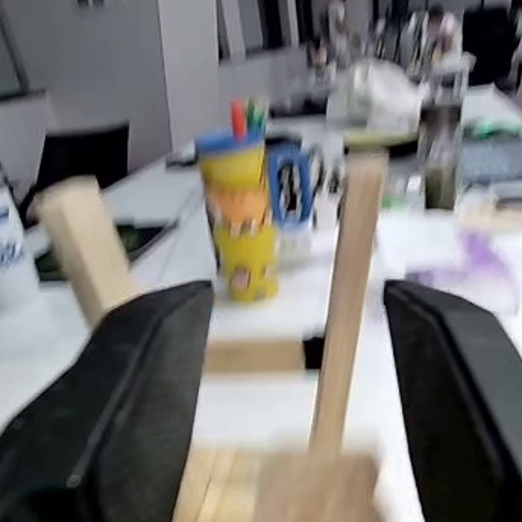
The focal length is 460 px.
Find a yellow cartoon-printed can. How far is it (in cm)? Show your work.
Position in the image: (232, 164)
Opposite edges: (229, 133), (250, 300)
Size in pixels = sqrt((250 - 229)^2 + (300 - 133)^2) = 168 px
Real size: about 20.5 cm
Distance from the camera = focal length * real size / size in pixels = 460 * 20.5 / 168 = 56.1 cm
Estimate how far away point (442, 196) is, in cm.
72.7
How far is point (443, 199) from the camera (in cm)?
73.0
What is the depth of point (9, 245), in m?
0.641
